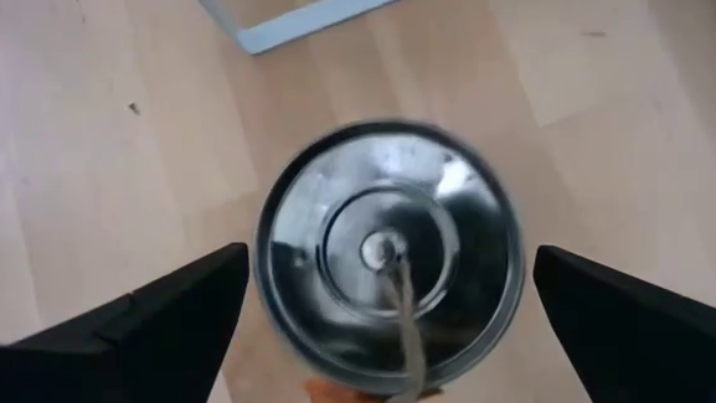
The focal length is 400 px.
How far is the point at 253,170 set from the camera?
207 millimetres

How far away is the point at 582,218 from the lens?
0.185 meters

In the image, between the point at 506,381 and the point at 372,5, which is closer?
the point at 506,381

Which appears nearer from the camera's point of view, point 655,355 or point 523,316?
point 655,355

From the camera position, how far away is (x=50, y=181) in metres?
0.223

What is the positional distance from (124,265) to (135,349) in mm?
175

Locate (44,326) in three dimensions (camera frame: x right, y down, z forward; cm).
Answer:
(-16.9, 6.8, 21.5)

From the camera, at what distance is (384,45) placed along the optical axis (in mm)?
204

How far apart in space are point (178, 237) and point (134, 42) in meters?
0.114

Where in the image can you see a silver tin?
[386,252]

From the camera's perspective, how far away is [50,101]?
0.745 feet

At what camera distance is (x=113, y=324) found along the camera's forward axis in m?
0.064

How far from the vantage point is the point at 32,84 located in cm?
23.0

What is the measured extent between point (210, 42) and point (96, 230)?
0.391 ft

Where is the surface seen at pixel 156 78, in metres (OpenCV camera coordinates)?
(-0.111, -0.068, 0.220)

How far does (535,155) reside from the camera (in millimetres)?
190

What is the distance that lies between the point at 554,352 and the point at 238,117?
191 millimetres

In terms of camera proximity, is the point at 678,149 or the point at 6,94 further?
the point at 6,94
